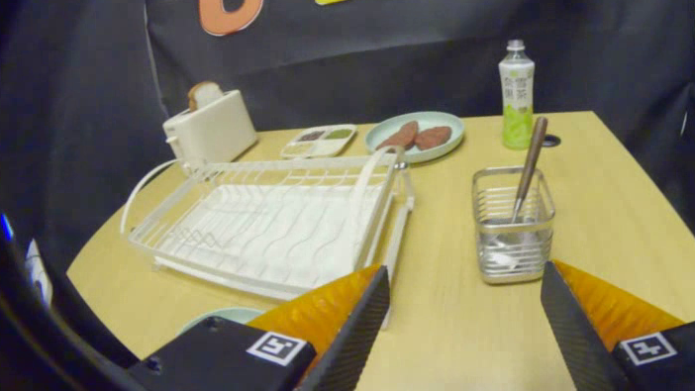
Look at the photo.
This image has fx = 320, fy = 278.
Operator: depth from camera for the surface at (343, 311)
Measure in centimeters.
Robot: It's roughly 11.7cm from the lens.
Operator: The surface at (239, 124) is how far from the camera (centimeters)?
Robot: The surface at (239, 124) sits about 78.0cm away.
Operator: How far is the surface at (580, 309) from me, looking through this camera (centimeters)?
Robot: 8.4cm.
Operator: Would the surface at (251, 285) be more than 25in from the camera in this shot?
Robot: nope
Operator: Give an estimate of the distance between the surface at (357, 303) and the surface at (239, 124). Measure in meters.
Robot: It's about 0.760m.
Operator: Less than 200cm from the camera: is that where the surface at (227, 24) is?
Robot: yep
